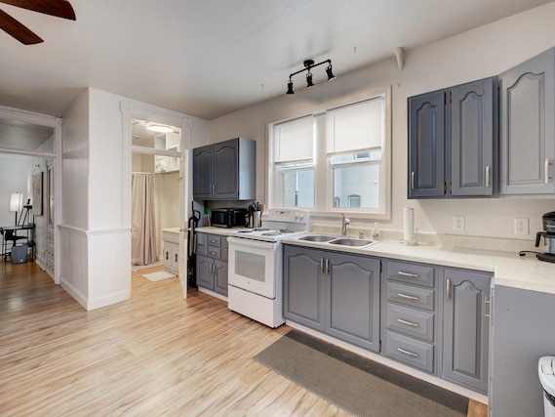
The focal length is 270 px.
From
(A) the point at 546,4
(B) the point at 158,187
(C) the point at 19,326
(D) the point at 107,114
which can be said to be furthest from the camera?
(B) the point at 158,187

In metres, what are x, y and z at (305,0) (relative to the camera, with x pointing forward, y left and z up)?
(1.80, -0.19, 1.40)

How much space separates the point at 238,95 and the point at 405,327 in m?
3.15

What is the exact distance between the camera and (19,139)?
5.47 meters

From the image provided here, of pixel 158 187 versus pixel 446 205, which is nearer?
pixel 446 205

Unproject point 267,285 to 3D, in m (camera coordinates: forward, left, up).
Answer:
(2.71, 0.10, -0.78)

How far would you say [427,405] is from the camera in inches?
66.7

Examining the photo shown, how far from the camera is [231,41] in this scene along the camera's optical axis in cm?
229

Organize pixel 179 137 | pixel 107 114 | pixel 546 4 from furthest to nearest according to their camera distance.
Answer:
pixel 179 137, pixel 107 114, pixel 546 4

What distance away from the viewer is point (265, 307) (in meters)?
2.73

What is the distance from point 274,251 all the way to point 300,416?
4.40ft

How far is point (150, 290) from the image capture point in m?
3.92

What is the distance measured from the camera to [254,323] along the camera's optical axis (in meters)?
2.85

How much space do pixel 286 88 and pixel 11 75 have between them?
2.98 m

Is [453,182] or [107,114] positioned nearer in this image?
[453,182]

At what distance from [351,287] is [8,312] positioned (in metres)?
3.91

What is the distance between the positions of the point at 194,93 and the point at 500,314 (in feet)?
11.9

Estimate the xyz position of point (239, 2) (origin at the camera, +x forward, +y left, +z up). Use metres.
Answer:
(1.83, 0.26, 1.41)

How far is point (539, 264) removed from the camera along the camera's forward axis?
5.27 ft

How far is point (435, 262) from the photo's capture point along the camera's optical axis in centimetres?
178

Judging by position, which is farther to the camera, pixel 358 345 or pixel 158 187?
pixel 158 187

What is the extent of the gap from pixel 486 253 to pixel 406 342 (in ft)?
2.87

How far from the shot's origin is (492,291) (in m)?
1.45
